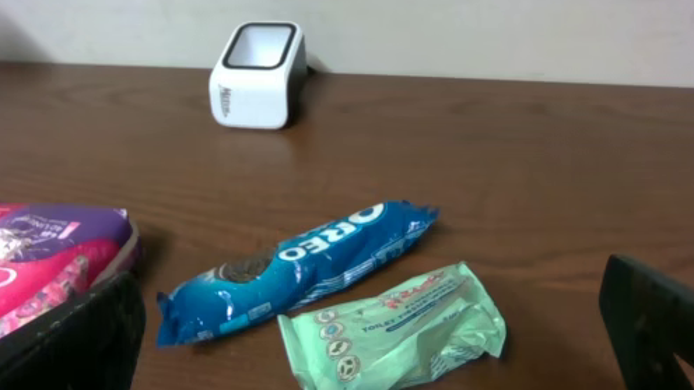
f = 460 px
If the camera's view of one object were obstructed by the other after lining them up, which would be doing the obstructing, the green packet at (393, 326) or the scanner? The green packet
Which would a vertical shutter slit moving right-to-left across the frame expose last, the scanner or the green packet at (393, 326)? The scanner
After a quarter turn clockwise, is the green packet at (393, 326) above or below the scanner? Below
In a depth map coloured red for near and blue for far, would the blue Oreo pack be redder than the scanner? Yes
